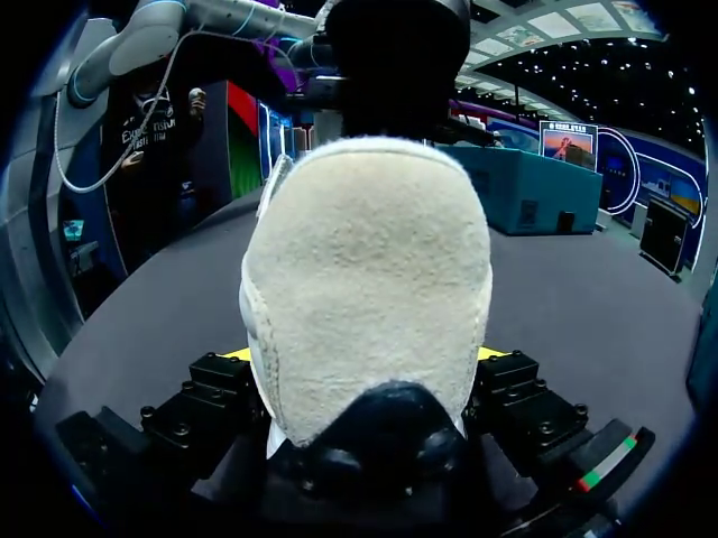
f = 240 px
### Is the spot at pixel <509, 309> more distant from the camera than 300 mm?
No

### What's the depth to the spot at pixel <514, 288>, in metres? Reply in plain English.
The range from the camera to the spot at pixel <514, 288> is 0.204 m.

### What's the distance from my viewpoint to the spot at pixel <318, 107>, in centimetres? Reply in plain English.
The camera is separated from the spot at pixel <318, 107> by 12.8 cm.

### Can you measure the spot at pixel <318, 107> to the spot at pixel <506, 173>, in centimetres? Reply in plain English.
The distance separating the spot at pixel <318, 107> and the spot at pixel <506, 173> is roughly 32.4 cm.

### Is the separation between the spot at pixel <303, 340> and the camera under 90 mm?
Yes

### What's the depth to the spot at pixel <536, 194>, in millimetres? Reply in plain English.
The spot at pixel <536, 194> is at a depth of 303 mm.

